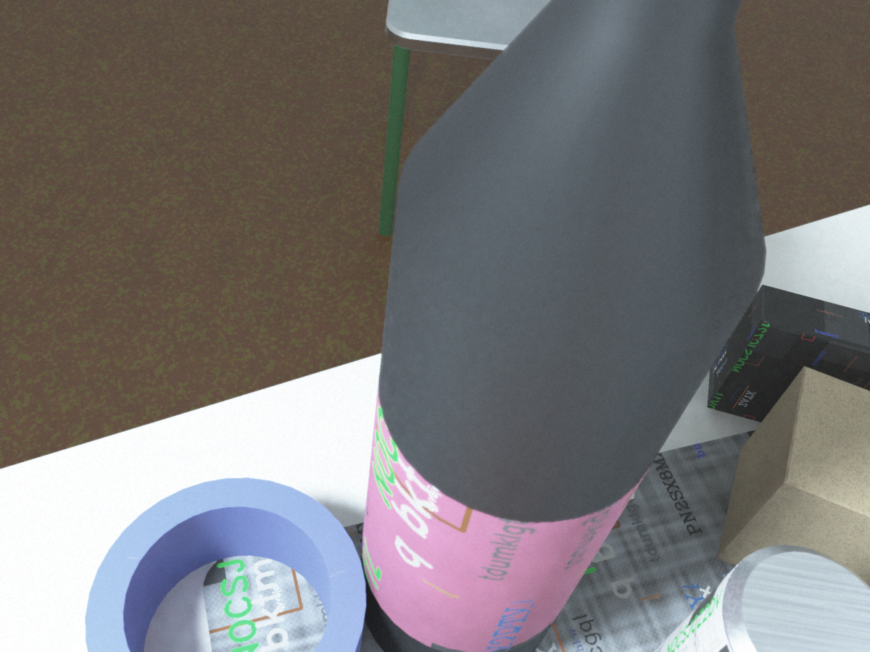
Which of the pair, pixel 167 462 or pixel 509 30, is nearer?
pixel 167 462

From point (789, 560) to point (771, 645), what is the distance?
0.094 feet

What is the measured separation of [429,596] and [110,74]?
1916mm

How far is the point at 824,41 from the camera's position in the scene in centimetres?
236.2

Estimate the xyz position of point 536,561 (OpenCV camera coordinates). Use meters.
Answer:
(0.031, 0.071, 0.257)

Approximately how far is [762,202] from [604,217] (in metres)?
1.891

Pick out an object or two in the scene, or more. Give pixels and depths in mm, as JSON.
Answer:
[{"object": "box", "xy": [784, 349], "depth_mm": 411}]

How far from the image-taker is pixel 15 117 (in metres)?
1.806

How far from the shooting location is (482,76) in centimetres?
18.4

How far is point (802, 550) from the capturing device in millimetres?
264

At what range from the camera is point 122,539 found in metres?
0.329

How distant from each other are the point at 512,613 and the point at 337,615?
0.071 metres

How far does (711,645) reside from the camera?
0.257 meters

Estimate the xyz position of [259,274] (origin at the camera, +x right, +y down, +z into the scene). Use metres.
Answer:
(-0.332, -0.097, 1.608)

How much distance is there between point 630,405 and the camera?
0.192 metres

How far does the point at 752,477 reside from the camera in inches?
15.66

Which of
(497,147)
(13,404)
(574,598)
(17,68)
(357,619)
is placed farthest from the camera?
(17,68)

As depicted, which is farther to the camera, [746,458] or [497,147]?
[746,458]
